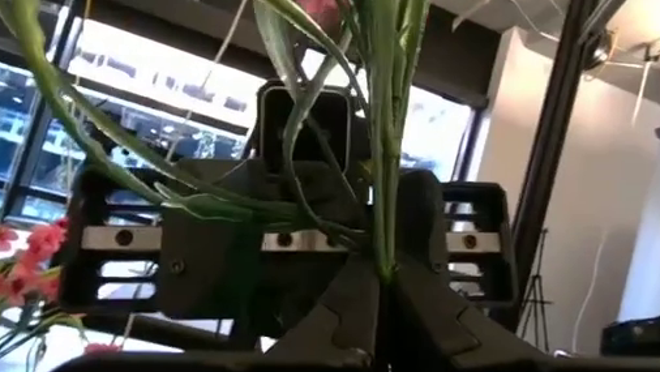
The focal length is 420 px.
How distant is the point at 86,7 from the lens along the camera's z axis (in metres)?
2.851

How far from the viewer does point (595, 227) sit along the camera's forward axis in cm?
318.5

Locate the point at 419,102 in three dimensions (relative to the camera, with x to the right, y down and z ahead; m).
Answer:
(0.756, -0.704, 3.554)

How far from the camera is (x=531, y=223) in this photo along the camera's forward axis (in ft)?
2.031

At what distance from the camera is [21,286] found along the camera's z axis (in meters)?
0.390

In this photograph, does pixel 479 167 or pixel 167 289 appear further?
pixel 479 167

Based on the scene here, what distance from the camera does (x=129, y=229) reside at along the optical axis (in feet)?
0.544

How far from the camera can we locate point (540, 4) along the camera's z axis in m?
2.839

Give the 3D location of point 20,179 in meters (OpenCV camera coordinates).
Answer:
(-2.130, -0.044, 2.939)

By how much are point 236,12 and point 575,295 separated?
330.9 cm

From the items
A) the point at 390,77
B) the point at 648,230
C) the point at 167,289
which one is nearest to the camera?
the point at 390,77

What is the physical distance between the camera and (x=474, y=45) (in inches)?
130.92

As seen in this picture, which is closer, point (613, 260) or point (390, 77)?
point (390, 77)

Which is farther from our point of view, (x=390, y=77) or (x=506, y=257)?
(x=506, y=257)

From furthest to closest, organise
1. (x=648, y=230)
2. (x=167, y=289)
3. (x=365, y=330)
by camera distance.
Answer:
1. (x=648, y=230)
2. (x=167, y=289)
3. (x=365, y=330)

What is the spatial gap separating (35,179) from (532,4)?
3653 millimetres

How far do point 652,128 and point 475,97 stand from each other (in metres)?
1.345

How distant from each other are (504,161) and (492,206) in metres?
3.437

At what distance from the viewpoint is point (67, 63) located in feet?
9.548

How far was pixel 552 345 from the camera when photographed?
3.222 m

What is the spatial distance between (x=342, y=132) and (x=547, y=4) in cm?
324.4

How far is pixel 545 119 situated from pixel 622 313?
312.8 cm

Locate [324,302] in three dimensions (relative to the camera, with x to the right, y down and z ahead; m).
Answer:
(-0.001, 0.020, 0.072)
